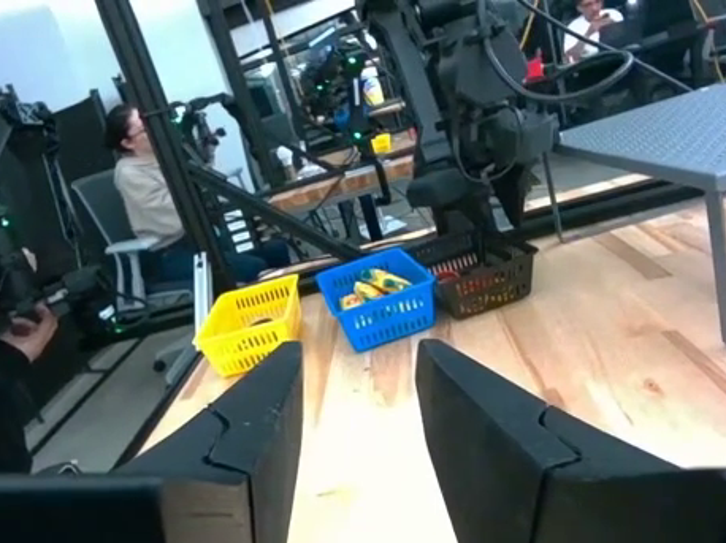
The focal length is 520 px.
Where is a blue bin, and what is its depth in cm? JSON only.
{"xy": [390, 317], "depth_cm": 53.8}
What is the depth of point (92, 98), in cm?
341.9
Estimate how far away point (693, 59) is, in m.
3.619
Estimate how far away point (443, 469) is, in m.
0.091
